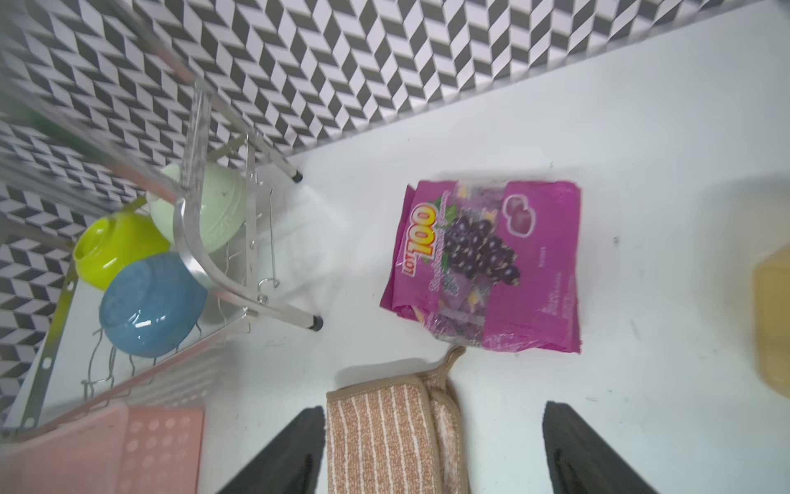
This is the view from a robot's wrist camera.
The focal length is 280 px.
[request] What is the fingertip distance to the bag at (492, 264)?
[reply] 15.0 cm
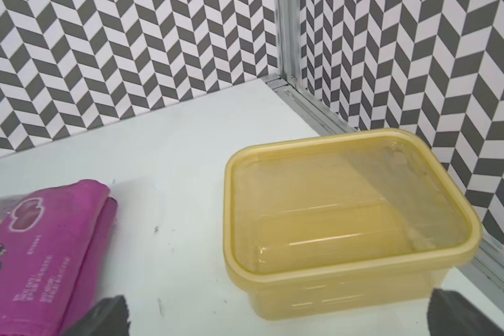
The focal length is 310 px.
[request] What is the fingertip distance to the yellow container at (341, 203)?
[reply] 22.9 cm
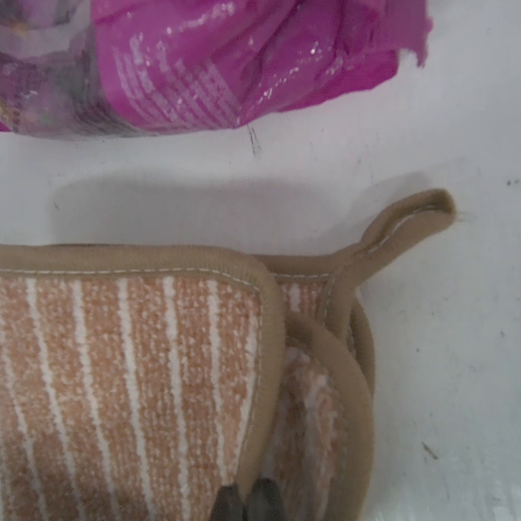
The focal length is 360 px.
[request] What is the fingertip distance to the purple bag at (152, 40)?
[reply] 10.4 cm
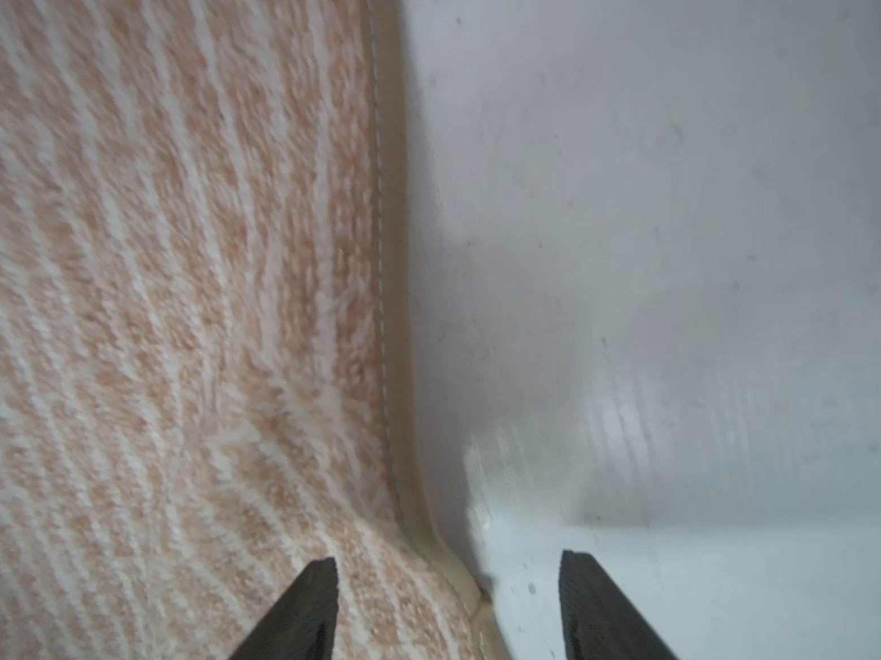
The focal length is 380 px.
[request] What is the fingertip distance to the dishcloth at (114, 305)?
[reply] 10.9 cm
